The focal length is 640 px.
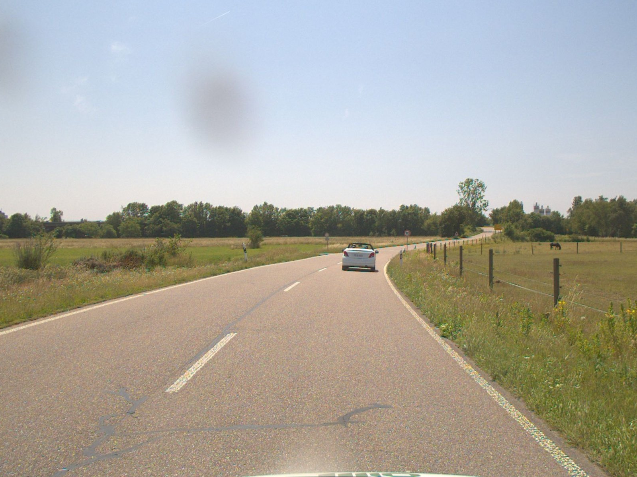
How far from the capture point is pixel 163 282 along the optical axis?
18.9 meters

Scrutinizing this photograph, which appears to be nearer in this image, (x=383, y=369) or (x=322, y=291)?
(x=383, y=369)

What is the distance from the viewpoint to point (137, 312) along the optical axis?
41.0ft

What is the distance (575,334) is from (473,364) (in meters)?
2.71

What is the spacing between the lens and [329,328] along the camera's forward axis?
35.6 feet

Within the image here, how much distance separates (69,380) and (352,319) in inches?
246

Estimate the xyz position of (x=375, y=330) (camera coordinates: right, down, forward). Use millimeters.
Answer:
(955, 1461, 10723)

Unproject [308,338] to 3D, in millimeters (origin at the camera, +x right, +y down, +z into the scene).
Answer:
(-154, 1448, 9726)

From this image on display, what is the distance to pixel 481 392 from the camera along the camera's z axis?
6.46 m

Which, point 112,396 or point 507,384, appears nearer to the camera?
point 112,396

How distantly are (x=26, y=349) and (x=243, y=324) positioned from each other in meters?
3.78

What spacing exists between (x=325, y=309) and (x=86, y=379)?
731 centimetres

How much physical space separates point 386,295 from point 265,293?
130 inches

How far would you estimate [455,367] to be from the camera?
7665 millimetres

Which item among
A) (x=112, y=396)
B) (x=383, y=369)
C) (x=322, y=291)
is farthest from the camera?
(x=322, y=291)

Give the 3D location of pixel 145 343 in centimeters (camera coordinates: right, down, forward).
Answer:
(-244, 141, 915)

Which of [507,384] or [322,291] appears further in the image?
[322,291]

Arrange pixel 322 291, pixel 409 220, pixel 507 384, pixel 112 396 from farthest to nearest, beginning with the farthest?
1. pixel 409 220
2. pixel 322 291
3. pixel 507 384
4. pixel 112 396

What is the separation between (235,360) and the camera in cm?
794

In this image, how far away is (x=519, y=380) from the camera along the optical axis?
6449 millimetres

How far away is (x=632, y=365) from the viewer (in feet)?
24.9

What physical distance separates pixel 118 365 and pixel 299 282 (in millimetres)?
14460

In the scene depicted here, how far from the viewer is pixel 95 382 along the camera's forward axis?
659 cm
